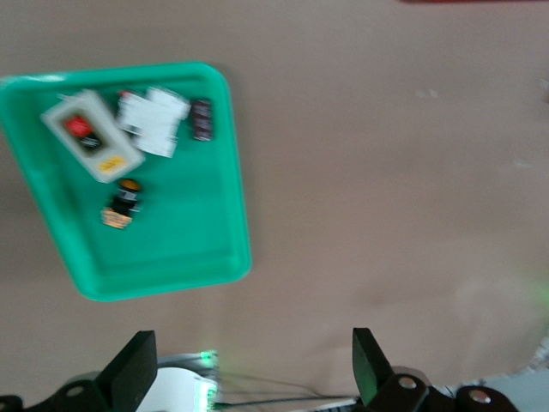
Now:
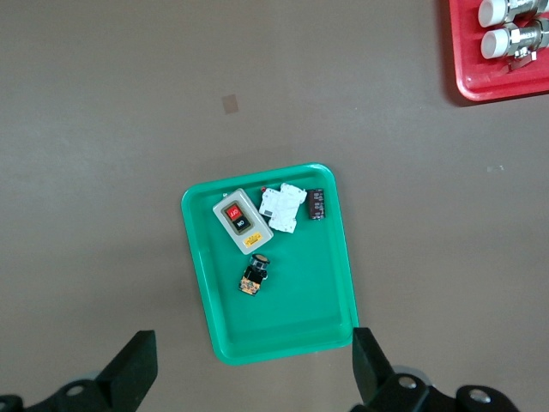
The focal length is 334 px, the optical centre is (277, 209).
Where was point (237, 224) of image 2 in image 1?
[83, 143]
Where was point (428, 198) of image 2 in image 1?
[344, 123]
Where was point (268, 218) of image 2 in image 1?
[133, 135]
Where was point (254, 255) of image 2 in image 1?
[119, 181]
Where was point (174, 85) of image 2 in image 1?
out of view
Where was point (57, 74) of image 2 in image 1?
out of view
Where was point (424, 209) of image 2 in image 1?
[337, 136]
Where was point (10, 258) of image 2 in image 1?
out of view
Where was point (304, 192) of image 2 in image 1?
[184, 104]
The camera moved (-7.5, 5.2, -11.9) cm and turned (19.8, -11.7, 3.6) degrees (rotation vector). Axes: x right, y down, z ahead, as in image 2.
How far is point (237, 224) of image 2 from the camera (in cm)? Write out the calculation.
Same point in image 1: (83, 143)
Lens distortion: small
Without the rotation = (83, 143) rotated by (-19.8, 11.7, -3.6) degrees = (166, 270)
Disparity in x = 166 - 237 = -71 px
Pixels from centre = 166 - 277 = -111 px
Depth = (focal length * move right - pixels from centre * move ahead) / disparity = (334 * (-7.5) - (-111) * (-11.9)) / (-71) = (-2505 - 1320.9) / (-71) = -3825.9 / (-71) = 53.9 cm
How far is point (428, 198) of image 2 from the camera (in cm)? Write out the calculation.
Same point in image 1: (344, 123)
Lens distortion: small
Without the rotation = (344, 123) rotated by (-19.8, 11.7, -3.6) degrees = (414, 233)
Disparity in y = 233 - 198 = 35 px
Pixels from centre = 233 - 209 = 24 px
Depth = (focal length * move down - pixels from centre * move ahead) / disparity = (334 * 5.2 - 24 * (-11.9)) / 35 = (1736.8 - (-285.6)) / 35 = 2022.4 / 35 = 57.8 cm
